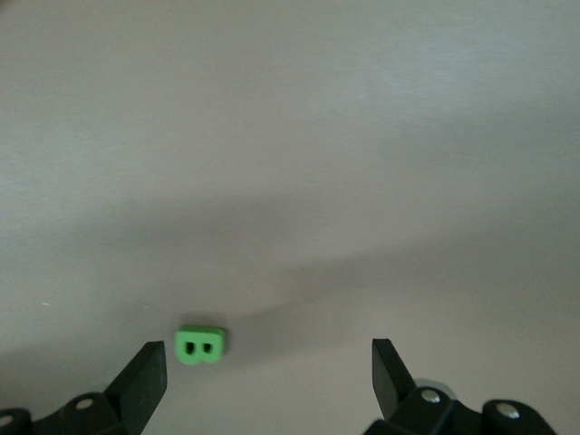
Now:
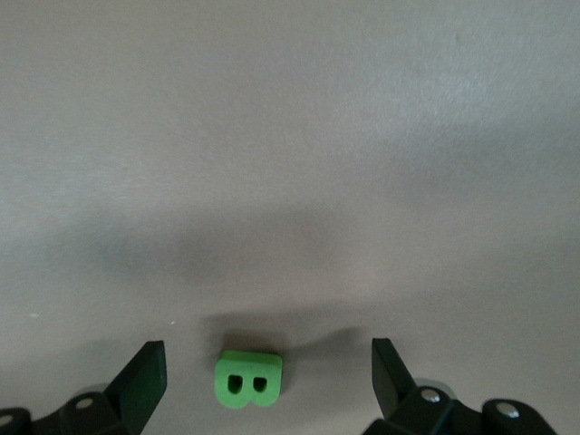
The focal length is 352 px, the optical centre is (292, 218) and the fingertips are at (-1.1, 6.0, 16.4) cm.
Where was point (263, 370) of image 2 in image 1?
[210, 338]
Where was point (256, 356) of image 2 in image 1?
[205, 328]
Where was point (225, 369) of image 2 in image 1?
[182, 338]
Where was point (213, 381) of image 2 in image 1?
[174, 347]
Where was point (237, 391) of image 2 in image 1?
[191, 352]
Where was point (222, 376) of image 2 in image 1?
[180, 343]
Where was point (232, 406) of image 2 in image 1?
[188, 363]
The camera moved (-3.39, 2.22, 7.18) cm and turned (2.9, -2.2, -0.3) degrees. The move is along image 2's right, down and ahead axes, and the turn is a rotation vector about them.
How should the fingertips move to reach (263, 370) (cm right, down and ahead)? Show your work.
In image 1: (210, 338)
Lens distortion: small
With the camera's turn undone = (210, 338) rotated by (-2.9, 2.2, 0.3) degrees = (222, 357)
Disparity in x = 222 - 263 = -41 px
Pixels from centre = 222 - 292 = -70 px
Depth = (focal length · move right - pixels from centre · move ahead) / disparity = (352 · (-3.39) - (-70) · 7.18) / (-41) = (-1193.28 - (-502.6)) / (-41) = -690.68 / (-41) = 16.8 cm
Right of the camera = (x - centre x) · depth / focal length = (263 - 292) · 16.8 / 352 = -1.4 cm
Down from the camera = (y - centre y) · depth / focal length = (370 - 218) · 16.8 / 352 = 7.3 cm
From the fingertips = (right, down, depth) - fingertips = (-1.4, 7.3, 16.8) - (-1.1, 6.0, 16.4) = (-0.3, 1.3, 0.4) cm
If I closed now, would that point be between the fingertips? maybe
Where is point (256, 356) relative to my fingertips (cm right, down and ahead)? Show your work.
In image 1: (205, 328)
Lens distortion: small
With the camera's turn undone = (205, 328) rotated by (-2.9, 2.2, 0.3) degrees = (217, 346)
Disparity in x = 217 - 256 = -39 px
Pixels from centre = 217 - 292 = -75 px
Depth = (focal length · move right - pixels from centre · move ahead) / disparity = (352 · (-3.39) - (-75) · 7.18) / (-39) = (-1193.28 - (-538.5)) / (-39) = -654.78 / (-39) = 16.8 cm
Right of the camera = (x - centre x) · depth / focal length = (256 - 292) · 16.8 / 352 = -1.7 cm
Down from the camera = (y - centre y) · depth / focal length = (356 - 218) · 16.8 / 352 = 6.6 cm
From the fingertips = (right, down, depth) - fingertips = (-1.7, 6.6, 16.8) - (-1.1, 6.0, 16.4) = (-0.6, 0.6, 0.4) cm
If I closed now, would that point be between the fingertips? yes
